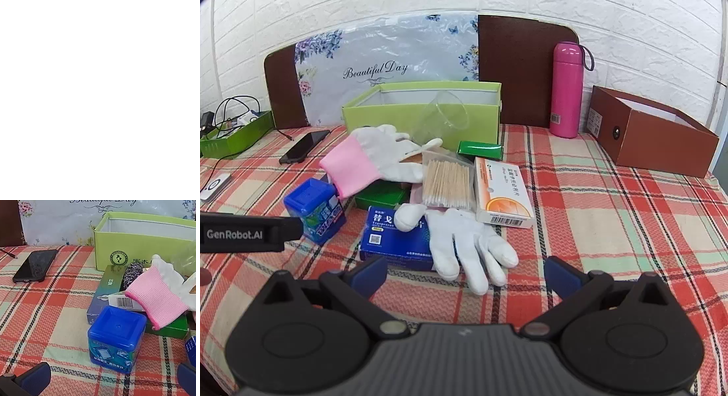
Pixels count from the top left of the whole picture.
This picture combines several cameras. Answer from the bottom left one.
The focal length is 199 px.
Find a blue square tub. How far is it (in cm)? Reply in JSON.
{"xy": [116, 338], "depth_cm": 20.3}
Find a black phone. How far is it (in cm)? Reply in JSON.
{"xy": [35, 265], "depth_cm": 40.9}
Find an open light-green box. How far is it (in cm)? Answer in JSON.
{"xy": [159, 242], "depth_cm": 33.8}
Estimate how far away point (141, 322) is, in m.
0.220
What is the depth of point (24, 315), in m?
0.304
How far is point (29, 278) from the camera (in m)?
0.372
